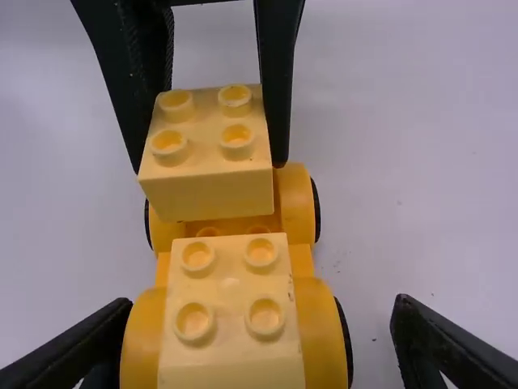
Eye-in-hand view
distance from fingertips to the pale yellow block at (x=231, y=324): 2 cm
